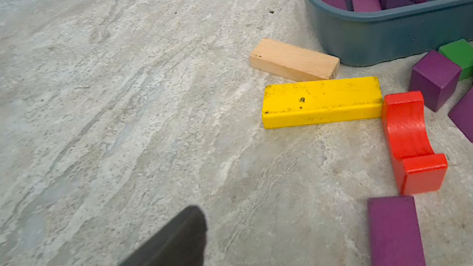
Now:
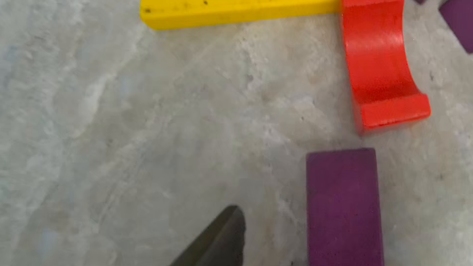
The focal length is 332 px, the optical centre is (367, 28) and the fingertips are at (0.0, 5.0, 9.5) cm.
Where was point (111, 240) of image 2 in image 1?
[232, 265]
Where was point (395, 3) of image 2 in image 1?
[418, 102]
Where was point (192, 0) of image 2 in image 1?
[293, 106]
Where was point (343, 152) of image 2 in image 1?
[391, 197]
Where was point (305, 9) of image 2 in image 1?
[360, 112]
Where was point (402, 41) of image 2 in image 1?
[425, 129]
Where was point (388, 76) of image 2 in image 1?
[417, 148]
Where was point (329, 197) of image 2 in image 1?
[384, 226]
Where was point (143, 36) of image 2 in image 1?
[256, 133]
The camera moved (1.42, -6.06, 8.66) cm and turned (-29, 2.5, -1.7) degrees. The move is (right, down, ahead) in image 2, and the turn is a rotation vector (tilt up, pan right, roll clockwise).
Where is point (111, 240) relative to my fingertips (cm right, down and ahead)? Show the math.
Match in image 1: (232, 265)
Lens distortion: small
With the camera's turn undone = (232, 265) rotated by (29, -2.5, 1.7) degrees = (237, 64)
Parallax in y = 64 − 240 = -176 px
Pixels from centre = 64 − 28 = 36 px
Depth = (focal length × move down − pixels from centre × move ahead) / parallax = (332 × (-6.06) − 36 × 8.66) / (-176) = (-2011.92 − 311.76) / (-176) = -2323.68 / (-176) = 13.2 cm
Right of the camera ≈ -10.2 cm
Down from the camera ≈ 7.9 cm
Offset = (right, down, depth) − fingertips = (-10.2, 7.9, 13.2) − (0.0, 5.0, 9.5) = (-10.2, 2.9, 3.7) cm
Between the fingers? no
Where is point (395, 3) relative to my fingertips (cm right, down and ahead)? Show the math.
Match in image 1: (418, 102)
Lens distortion: small, but non-square pixels can throw off triangulation
Depth ≈ 14.6 cm
Right of the camera = (x − centre x) × depth / focal length = (395 − 367) × 14.6 / 332 = 1.2 cm
Down from the camera = (y − centre y) × depth / focal length = (3 − 28) × 14.6 / 332 = -1.1 cm
Offset = (right, down, depth) − fingertips = (1.2, -1.1, 14.6) − (0.0, 5.0, 9.5) = (1.2, -6.1, 5.1) cm
Between the fingers? no
